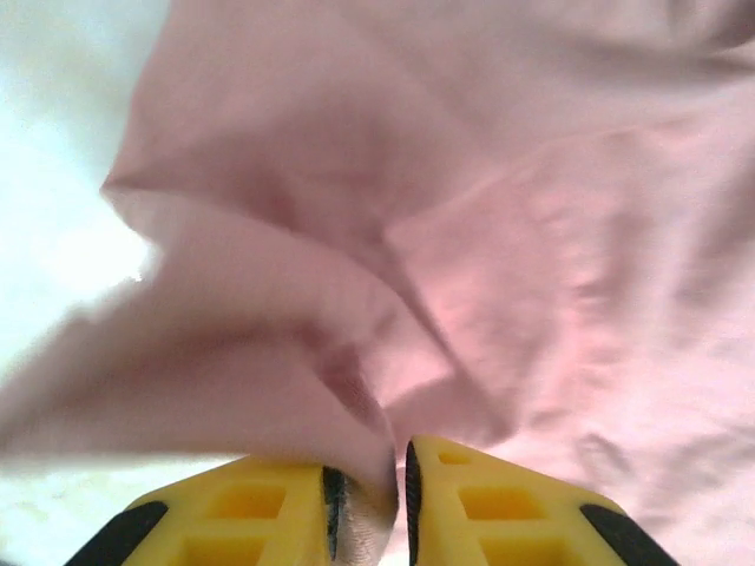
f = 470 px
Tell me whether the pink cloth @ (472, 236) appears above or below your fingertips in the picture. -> above
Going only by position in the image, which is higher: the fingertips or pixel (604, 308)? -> pixel (604, 308)
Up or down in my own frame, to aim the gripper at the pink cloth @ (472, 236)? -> up
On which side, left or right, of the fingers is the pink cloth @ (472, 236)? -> right
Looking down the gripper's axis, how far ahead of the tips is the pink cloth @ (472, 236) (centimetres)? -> 5.9
